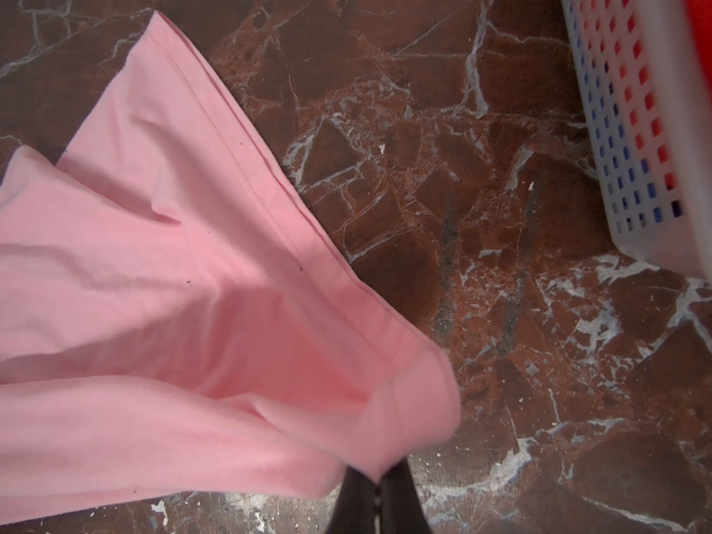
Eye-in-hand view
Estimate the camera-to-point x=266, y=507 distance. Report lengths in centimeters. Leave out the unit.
21.0

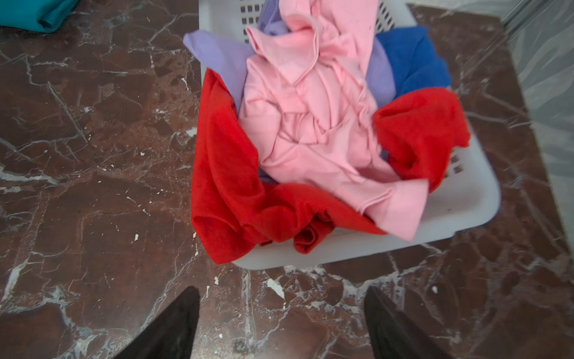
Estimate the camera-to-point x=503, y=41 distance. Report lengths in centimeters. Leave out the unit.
40.9

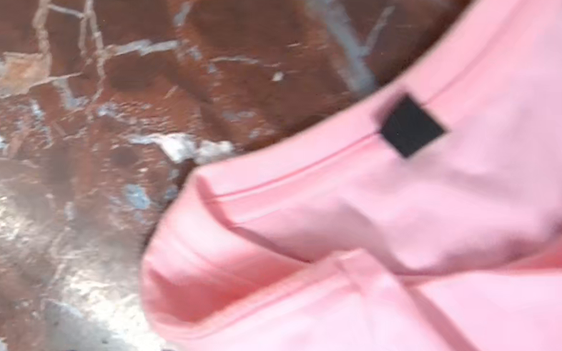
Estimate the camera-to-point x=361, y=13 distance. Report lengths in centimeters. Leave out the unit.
17.9

